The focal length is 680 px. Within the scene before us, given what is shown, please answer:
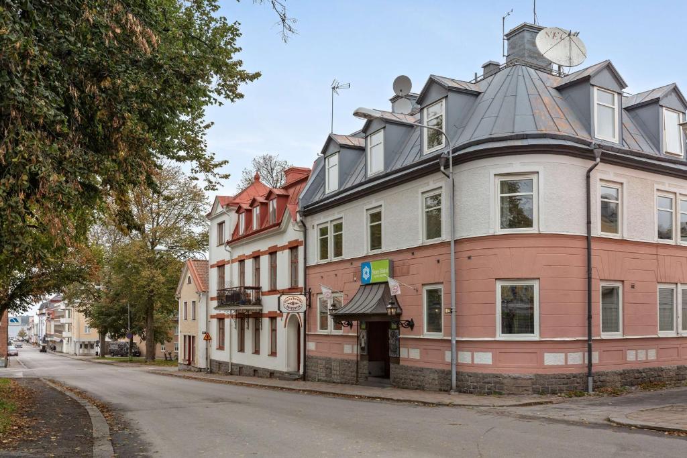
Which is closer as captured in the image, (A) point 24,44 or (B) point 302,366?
(A) point 24,44

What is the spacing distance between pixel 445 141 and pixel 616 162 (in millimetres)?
4905

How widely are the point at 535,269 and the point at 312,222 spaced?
12.4 metres

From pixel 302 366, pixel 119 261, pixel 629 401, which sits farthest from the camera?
pixel 119 261

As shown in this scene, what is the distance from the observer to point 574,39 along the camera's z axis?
22016 millimetres

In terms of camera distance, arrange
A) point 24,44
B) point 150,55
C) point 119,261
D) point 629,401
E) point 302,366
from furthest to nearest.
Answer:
1. point 119,261
2. point 302,366
3. point 629,401
4. point 150,55
5. point 24,44

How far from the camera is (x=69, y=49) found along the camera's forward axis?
10453 millimetres

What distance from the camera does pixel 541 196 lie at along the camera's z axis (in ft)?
59.2

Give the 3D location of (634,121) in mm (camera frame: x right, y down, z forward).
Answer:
(9216, -3402, 21438)

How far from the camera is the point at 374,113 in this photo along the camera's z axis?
18750 mm

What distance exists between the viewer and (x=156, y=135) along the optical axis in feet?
44.7

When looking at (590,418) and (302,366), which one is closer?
(590,418)

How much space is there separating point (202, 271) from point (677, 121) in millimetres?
31930

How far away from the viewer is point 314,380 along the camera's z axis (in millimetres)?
27781

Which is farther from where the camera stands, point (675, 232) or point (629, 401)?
point (675, 232)

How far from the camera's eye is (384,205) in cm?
2311

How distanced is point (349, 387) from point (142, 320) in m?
47.5

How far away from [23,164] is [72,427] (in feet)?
20.7

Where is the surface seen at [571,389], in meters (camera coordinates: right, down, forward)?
(5.99, 4.22, 17.75)

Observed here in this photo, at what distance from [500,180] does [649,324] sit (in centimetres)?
629

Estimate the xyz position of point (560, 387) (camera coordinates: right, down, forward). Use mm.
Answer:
(5655, 4143, 17625)

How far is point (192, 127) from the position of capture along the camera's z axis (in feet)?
61.1

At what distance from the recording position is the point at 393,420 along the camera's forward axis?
13617mm
